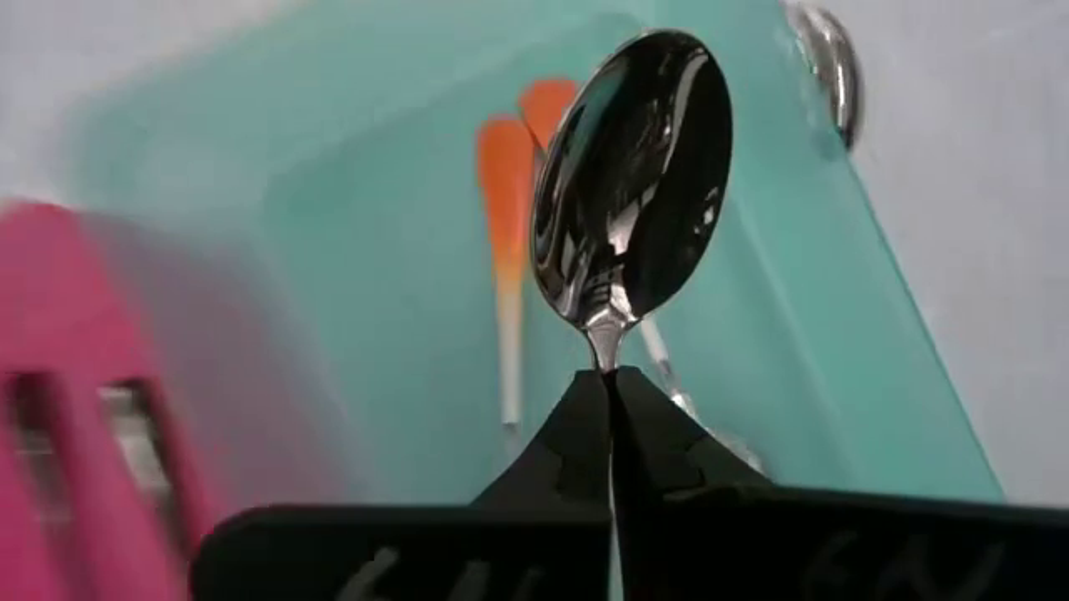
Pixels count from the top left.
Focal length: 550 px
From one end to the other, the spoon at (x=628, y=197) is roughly 6 cm.
